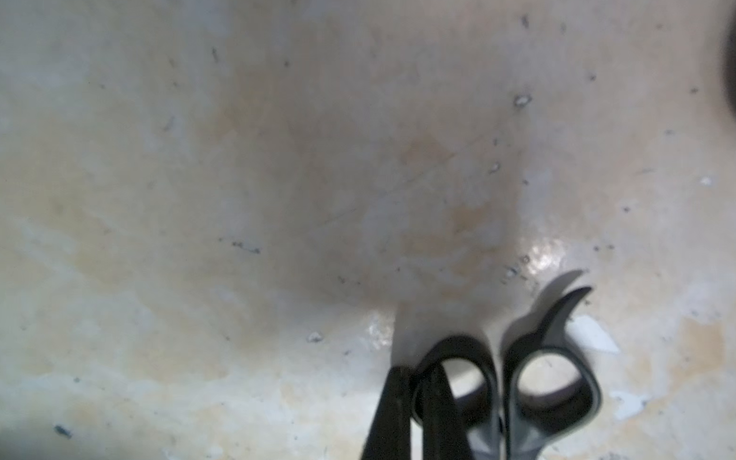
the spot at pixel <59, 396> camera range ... 109 millimeters
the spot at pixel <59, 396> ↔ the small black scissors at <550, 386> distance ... 141 millimeters
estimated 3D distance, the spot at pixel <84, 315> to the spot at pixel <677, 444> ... 171 millimeters
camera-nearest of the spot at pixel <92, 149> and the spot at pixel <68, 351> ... the spot at pixel <92, 149>
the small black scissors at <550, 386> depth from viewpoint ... 85 millimeters
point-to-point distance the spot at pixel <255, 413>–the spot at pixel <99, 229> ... 61 millimeters
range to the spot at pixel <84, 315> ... 95 millimeters
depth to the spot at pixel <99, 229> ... 84 millimeters
